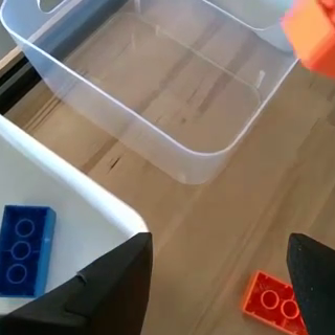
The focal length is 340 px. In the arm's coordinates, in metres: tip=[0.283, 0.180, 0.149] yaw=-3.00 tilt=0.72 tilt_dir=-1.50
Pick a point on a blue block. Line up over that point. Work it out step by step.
Blue block: pixel (20, 249)
Going straight down, the gripper lands at: (195, 292)
Offset right in the image: about -0.126 m
Offset up in the image: about 0.025 m
Image right, in the arm's axes = (cos(yaw), sin(yaw)) = (cos(-3.00), sin(-3.00)) = (-0.990, -0.141)
Image up, in the arm's axes = (-sin(yaw), cos(yaw)) = (0.141, -0.990)
Move = offset right * image right + offset up * image up = -0.126 * (-0.990, -0.141) + 0.025 * (0.141, -0.990) = (0.128, -0.007) m
Target = tip + move = (0.283, 0.180) + (0.128, -0.007) = (0.411, 0.173) m
Distance to move = sqrt(0.128^2 + (-0.007)^2) = 0.128 m
Already lined up (within 0.02 m)? 0.128 >= 0.02, so no
